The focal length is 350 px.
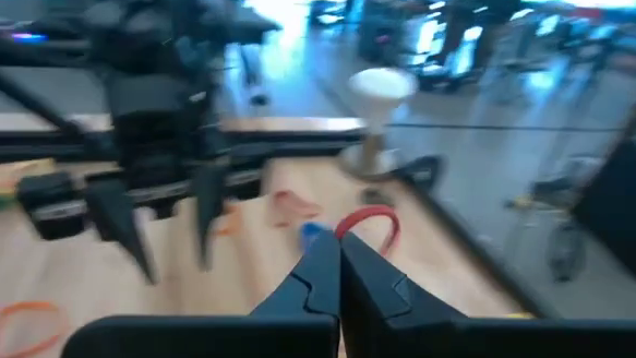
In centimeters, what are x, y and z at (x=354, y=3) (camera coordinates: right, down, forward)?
(47.6, -232.1, 472.1)

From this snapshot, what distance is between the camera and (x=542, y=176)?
2.761m

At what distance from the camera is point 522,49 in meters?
4.465

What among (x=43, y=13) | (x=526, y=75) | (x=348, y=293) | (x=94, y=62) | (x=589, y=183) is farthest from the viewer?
(x=526, y=75)

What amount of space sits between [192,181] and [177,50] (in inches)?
4.05

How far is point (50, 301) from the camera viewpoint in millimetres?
333

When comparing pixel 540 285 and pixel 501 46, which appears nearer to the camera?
pixel 540 285

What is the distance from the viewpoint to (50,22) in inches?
35.08

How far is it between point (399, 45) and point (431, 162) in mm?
4390

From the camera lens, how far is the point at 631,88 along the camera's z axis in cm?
392.6

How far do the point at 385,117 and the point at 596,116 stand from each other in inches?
184.16

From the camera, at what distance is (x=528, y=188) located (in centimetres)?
255.3

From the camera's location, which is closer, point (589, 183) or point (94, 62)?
point (94, 62)

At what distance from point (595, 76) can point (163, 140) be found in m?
5.299

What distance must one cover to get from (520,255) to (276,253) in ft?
6.038

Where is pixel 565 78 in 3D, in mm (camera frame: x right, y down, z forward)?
(3049, -1241, 4407)

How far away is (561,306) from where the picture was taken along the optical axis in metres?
1.599

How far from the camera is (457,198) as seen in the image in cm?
229.1

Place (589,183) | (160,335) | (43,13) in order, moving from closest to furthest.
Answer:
(160,335) < (43,13) < (589,183)

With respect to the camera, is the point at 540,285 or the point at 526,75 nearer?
the point at 540,285

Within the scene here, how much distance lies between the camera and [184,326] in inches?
1.35

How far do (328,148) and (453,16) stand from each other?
14.235ft

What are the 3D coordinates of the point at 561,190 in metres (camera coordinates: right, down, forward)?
(1.633, 0.078, 2.389)
